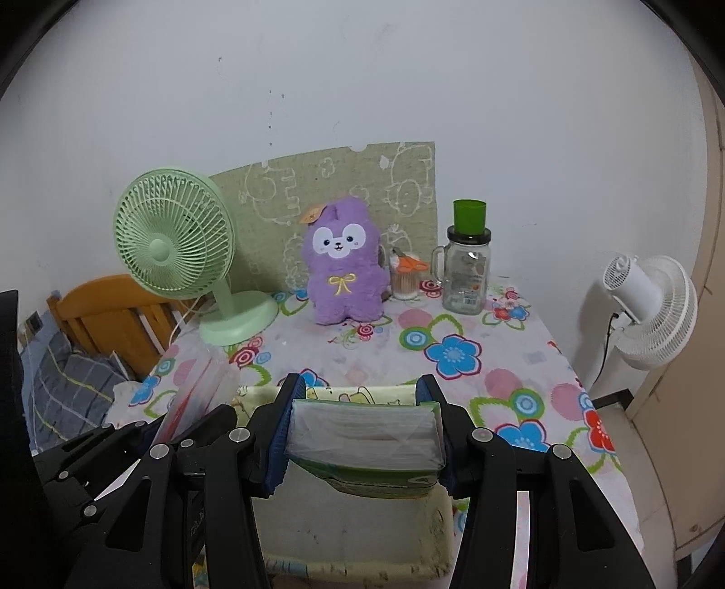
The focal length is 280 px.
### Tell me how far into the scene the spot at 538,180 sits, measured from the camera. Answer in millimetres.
Approximately 443 mm.

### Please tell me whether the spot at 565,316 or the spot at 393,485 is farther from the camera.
The spot at 565,316.

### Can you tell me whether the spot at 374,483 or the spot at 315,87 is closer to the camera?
The spot at 374,483.

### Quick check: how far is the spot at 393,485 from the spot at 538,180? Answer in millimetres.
Approximately 602 mm.

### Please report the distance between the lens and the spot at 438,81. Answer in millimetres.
Approximately 362 mm.

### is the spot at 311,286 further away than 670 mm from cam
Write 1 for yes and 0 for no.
0

